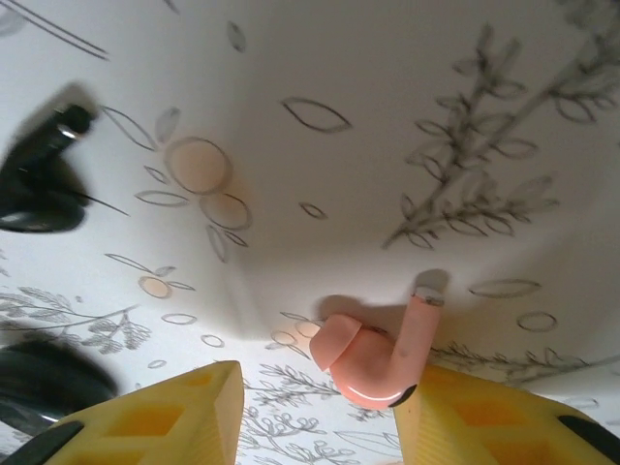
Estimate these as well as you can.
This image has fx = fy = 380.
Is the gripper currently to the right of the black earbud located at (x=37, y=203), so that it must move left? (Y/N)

Y

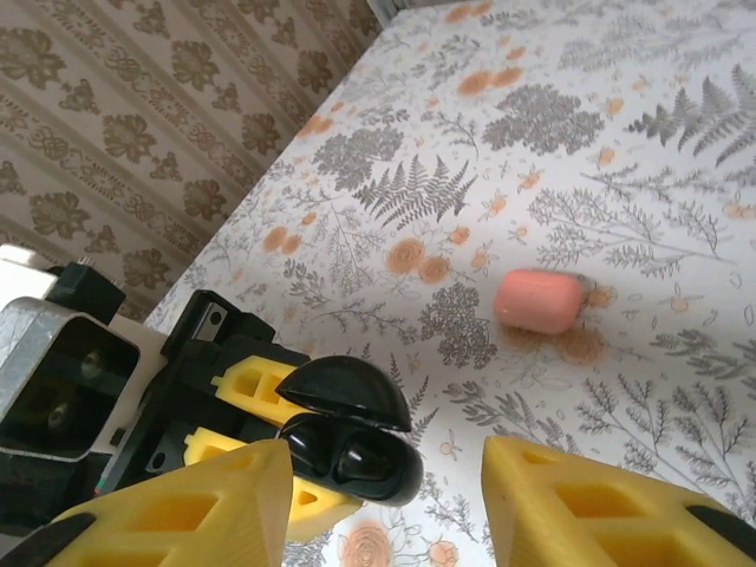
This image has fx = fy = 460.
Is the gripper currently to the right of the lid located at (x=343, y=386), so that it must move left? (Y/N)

Y

